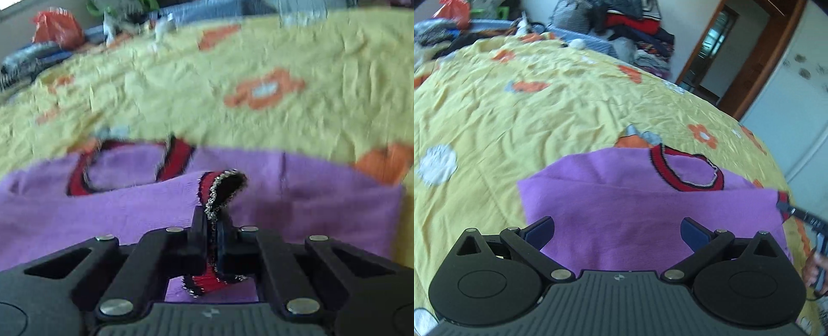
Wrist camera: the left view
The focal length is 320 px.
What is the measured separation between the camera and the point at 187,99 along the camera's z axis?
0.431m

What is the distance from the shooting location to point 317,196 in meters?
0.215

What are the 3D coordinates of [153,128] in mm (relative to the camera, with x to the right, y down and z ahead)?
(-68, -50, 397)

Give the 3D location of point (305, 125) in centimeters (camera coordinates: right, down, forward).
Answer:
(9.6, -4.1, 29.8)

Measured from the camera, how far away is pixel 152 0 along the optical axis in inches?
96.24

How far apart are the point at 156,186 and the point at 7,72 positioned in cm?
140.6

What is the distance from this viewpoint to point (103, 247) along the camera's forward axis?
84 mm

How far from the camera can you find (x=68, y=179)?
0.356 metres

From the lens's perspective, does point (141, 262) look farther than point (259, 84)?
No

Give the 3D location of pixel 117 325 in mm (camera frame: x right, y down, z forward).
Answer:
(-17, 30, 53)

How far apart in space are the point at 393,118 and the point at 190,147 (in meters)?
0.199

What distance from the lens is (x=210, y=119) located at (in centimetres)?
36.6

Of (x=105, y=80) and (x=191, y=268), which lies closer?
(x=191, y=268)

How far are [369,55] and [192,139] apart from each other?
25.9 cm

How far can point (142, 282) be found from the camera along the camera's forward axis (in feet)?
0.223

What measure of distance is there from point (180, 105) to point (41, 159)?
23.1 cm

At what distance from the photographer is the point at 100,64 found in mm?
773

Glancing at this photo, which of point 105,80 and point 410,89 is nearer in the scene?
point 410,89

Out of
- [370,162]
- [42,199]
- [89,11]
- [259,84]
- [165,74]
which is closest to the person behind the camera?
[370,162]

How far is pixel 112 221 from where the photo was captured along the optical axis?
0.266 m

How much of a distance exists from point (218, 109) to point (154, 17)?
0.949 meters

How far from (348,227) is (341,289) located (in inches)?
5.21

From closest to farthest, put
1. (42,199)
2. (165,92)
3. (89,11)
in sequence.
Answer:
(42,199) → (165,92) → (89,11)
